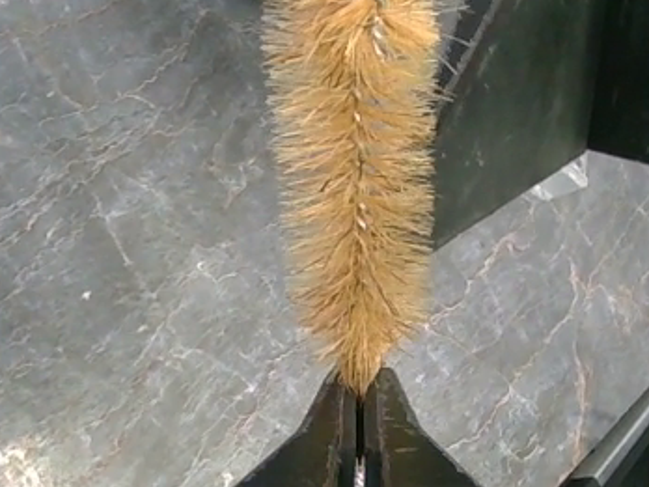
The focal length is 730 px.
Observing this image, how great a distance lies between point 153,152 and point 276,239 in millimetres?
71

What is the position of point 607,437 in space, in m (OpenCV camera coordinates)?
(0.199, 0.136, 0.495)

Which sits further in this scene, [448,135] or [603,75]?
[603,75]

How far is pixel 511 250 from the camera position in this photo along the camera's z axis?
18.79 inches

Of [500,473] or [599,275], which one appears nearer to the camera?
[500,473]

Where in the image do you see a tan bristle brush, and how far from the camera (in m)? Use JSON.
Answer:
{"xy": [357, 163], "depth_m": 0.122}

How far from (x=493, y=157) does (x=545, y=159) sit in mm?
24

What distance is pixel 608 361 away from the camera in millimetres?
520

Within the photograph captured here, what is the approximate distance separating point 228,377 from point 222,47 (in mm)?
161

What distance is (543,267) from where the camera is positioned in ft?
1.623

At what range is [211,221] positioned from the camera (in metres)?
0.338

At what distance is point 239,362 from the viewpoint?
12.92 inches

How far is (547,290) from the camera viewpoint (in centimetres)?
49.2

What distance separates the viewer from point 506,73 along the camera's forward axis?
0.460 ft

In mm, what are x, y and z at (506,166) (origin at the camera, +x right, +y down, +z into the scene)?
(38, -16, 151)

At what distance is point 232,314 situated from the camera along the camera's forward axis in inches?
13.06

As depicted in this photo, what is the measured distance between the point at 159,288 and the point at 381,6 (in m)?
0.223
